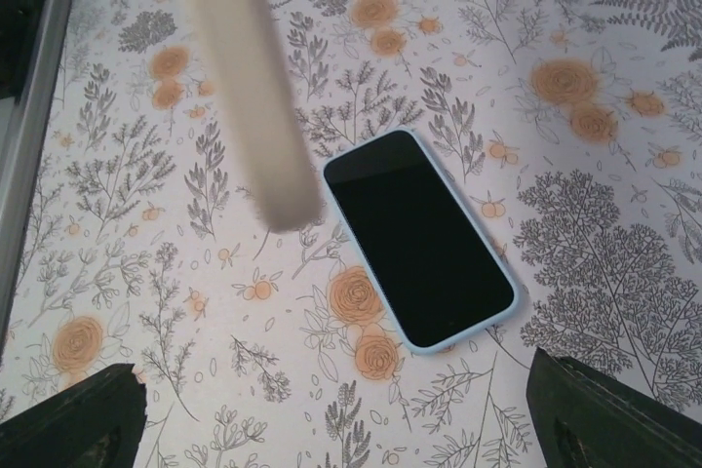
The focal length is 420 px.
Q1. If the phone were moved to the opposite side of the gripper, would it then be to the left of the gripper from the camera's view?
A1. yes

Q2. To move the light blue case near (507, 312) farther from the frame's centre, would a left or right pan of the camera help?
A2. left

